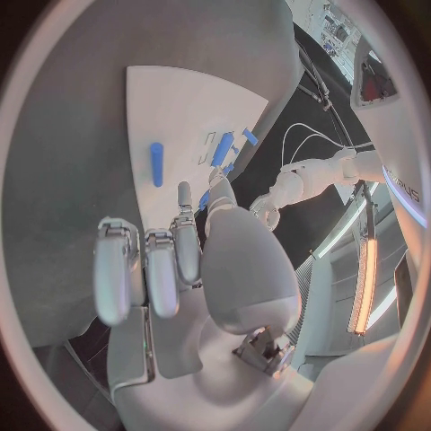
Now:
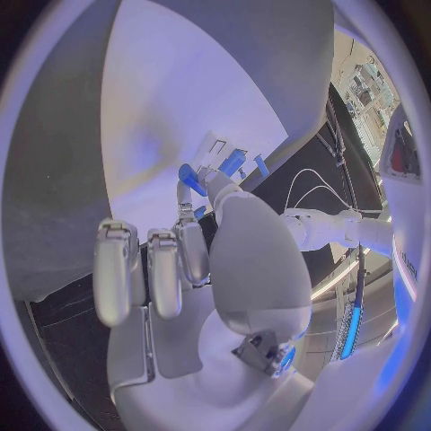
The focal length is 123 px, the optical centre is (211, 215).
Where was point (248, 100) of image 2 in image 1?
[224, 94]
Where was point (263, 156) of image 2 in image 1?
[250, 128]
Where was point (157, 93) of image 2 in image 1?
[163, 120]
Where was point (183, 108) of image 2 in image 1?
[181, 122]
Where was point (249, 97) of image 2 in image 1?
[225, 92]
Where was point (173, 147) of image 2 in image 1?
[178, 151]
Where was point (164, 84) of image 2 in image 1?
[166, 113]
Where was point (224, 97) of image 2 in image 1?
[206, 101]
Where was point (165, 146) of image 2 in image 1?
[173, 153]
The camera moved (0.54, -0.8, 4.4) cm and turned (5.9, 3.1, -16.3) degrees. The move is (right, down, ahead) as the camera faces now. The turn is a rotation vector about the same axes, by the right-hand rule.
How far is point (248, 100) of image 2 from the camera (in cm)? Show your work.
Same point in image 1: (224, 94)
Lens distortion: too large to triangulate
Depth by eye ~ 11.1 cm
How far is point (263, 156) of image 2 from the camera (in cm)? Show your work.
Same point in image 1: (250, 128)
Lens distortion: too large to triangulate
Depth by eye ~ 30.3 cm
